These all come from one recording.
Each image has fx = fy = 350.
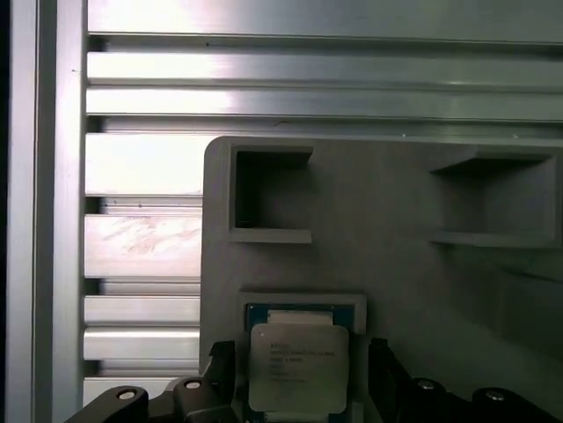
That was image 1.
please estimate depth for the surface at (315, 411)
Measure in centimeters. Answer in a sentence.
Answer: The camera sees the surface at (315, 411) at a depth of 14.9 centimeters.
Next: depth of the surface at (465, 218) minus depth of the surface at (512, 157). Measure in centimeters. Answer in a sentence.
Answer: The surface at (465, 218) is more remote from the camera than the surface at (512, 157) by 3.6 centimeters.
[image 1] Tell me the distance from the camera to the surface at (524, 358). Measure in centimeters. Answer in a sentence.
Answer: The depth of the surface at (524, 358) is 16.8 centimeters.
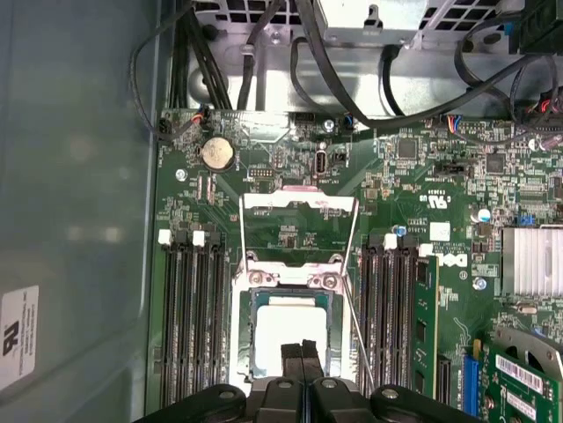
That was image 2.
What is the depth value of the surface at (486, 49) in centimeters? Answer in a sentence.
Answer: The estimated depth of the surface at (486, 49) from the camera is 24.6 centimeters.
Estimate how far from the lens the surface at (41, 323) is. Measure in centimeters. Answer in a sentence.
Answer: The estimated depth of the surface at (41, 323) from the camera is 12.4 centimeters.
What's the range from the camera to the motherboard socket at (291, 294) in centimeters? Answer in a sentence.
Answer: Seen from the camera, the motherboard socket at (291, 294) lies at a depth of 21.8 centimeters.
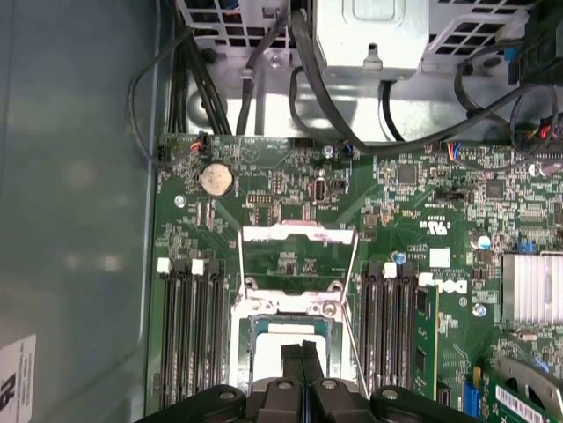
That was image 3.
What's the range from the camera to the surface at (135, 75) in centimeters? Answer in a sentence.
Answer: The surface at (135, 75) appears at a camera distance of 19.5 centimeters.
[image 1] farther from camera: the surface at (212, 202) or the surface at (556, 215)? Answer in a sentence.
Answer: Seen from the camera, of the surface at (212, 202) and the surface at (556, 215) the further one is the surface at (212, 202).
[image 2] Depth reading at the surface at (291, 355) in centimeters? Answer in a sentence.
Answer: The surface at (291, 355) is at a depth of 14.1 centimeters.
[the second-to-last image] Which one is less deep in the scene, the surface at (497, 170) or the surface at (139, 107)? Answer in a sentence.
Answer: In the depth comparison of the surface at (497, 170) and the surface at (139, 107), the closer one is the surface at (139, 107).
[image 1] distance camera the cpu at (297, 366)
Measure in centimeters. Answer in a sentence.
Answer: The distance between the camera and the cpu at (297, 366) comes out to 14.9 centimeters.
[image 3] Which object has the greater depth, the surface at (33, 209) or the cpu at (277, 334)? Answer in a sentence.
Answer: Of the surface at (33, 209) and the cpu at (277, 334), the more remote from the camera is the cpu at (277, 334).
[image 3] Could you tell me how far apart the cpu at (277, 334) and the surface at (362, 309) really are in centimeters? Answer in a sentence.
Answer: The Euclidean distance from the cpu at (277, 334) to the surface at (362, 309) measures 5.6 centimeters.
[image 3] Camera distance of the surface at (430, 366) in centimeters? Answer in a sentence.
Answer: The range from the camera to the surface at (430, 366) is 19.4 centimeters.
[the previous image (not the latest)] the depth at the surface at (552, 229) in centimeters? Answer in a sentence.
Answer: The surface at (552, 229) has a depth from the camera of 22.0 centimeters.
